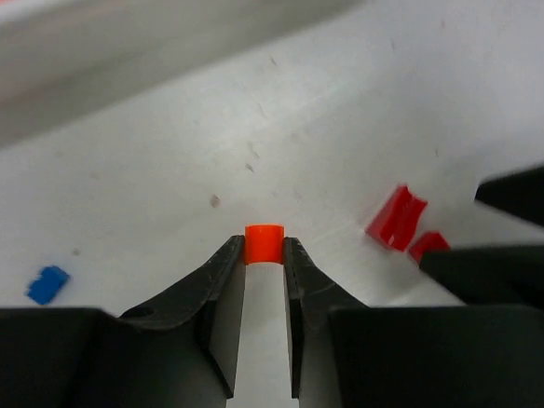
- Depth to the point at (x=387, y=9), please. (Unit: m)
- I'd say 0.198 m.
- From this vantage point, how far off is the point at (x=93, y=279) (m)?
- 0.178 m.
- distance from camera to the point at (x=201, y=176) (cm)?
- Roughly 18.5 cm.
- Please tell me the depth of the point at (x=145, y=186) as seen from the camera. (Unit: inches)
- About 7.2 in from the camera.
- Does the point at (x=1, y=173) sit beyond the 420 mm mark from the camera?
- No.
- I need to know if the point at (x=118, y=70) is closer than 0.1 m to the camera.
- No.
